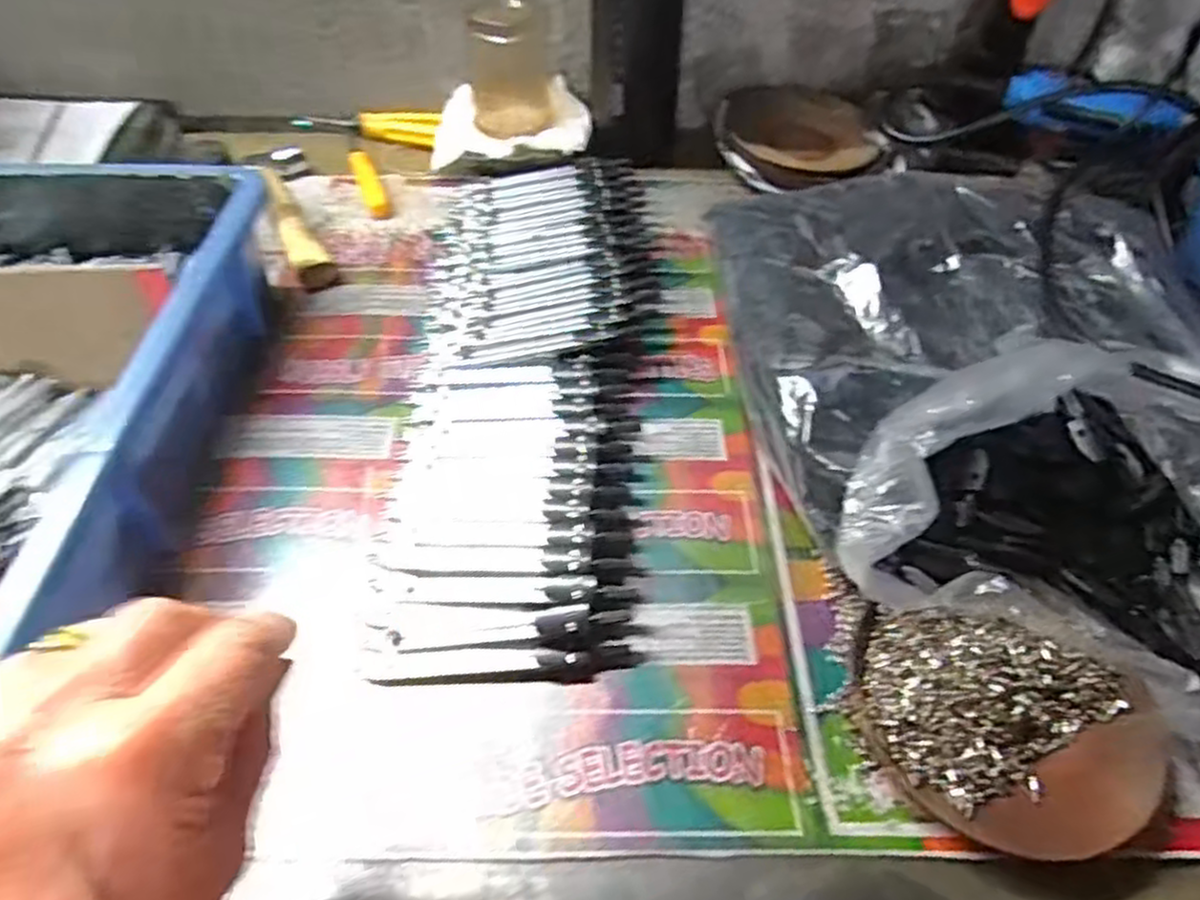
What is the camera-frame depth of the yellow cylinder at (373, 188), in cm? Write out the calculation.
Opposite edges: (355, 149), (385, 219)
Real size across the line of sight ~ 5.5 cm
Size in the image = sqrt((385 - 355)**2 + (219 - 149)**2) = 76 px
Focal length ~ 750 px
Distance = focal length * real size / size in the image = 750 * 5.5 / 76 = 54.3 cm
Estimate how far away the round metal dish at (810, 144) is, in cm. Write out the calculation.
Opposite edges: (715, 138), (886, 138)
Real size across the line of sight ~ 13.1 cm
Size in the image = 886 - 715 = 171 px
Distance = focal length * real size / size in the image = 750 * 13.1 / 171 = 57.5 cm
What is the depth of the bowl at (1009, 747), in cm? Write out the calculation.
Opposite edges: (849, 669), (1164, 801)
Real size across the line of sight ~ 13.5 cm
Size in the image = sqrt((1164 - 849)**2 + (801 - 669)**2) = 342 px
Distance = focal length * real size / size in the image = 750 * 13.5 / 342 = 29.6 cm
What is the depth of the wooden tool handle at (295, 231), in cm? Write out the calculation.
Opposite edges: (260, 169), (333, 286)
Real size across the line of sight ~ 9.2 cm
Size in the image = sqrt((333 - 260)**2 + (286 - 169)**2) = 138 px
Distance = focal length * real size / size in the image = 750 * 9.2 / 138 = 50.0 cm
